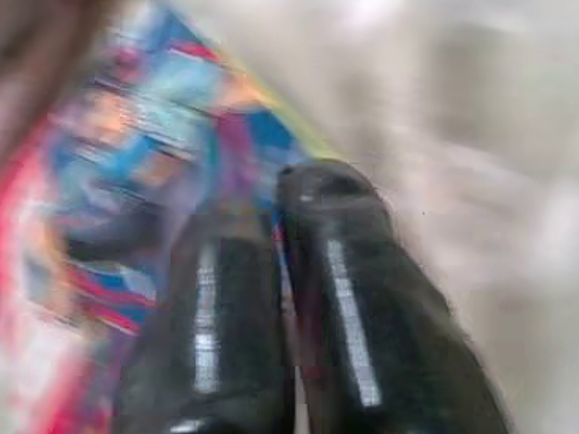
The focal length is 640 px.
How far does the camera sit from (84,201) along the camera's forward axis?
0.241m

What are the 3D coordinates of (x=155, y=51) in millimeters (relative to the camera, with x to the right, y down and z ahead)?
(-54, -66, 253)

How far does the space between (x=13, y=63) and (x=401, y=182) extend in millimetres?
285

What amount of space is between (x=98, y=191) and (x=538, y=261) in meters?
0.167

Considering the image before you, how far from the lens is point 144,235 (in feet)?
0.666

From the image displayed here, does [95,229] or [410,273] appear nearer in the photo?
[410,273]

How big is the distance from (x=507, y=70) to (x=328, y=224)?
86mm

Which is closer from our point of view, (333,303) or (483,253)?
(333,303)

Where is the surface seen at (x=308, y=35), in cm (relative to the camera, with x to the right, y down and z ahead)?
(0.6, -5.5, 19.5)

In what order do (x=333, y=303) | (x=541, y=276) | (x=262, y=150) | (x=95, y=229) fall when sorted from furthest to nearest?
(x=95, y=229) → (x=262, y=150) → (x=541, y=276) → (x=333, y=303)

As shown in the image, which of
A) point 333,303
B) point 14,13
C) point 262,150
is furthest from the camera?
point 14,13

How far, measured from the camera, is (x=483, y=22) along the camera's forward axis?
0.499 ft

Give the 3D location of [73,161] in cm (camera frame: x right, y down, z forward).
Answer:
(-9.1, -2.3, 26.3)

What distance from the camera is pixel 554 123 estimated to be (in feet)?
0.425

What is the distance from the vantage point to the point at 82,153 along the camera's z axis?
0.260 m

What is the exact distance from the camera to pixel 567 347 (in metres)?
0.112

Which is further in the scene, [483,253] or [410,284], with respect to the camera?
[483,253]

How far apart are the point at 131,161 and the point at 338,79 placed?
3.48 inches

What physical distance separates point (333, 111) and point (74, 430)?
0.123 m

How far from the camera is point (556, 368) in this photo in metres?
0.112

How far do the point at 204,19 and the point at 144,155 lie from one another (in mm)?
59

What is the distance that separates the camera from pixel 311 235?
0.249 feet

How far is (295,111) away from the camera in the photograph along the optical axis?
18.5 centimetres
